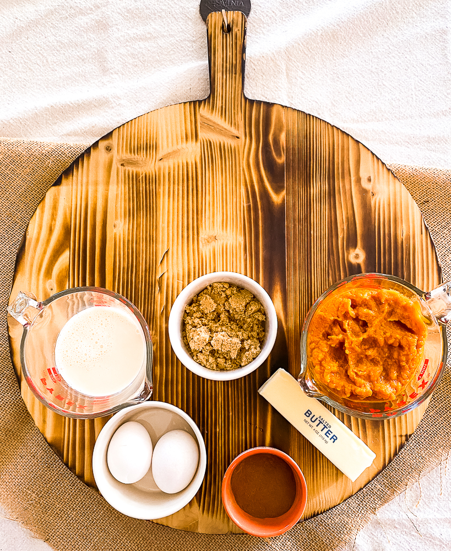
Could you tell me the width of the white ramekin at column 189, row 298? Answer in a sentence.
It's about 0.093 m across.
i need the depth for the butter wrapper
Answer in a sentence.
The butter wrapper sits about 0.491 m away.
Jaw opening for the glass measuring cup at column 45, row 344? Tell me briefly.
0.117 m
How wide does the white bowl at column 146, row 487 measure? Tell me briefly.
0.103 m, roughly.
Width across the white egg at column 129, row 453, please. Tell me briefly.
Approximately 0.038 m.
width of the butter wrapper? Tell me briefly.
0.032 m or so.
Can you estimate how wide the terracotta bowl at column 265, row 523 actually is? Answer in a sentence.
It measures about 0.079 m.
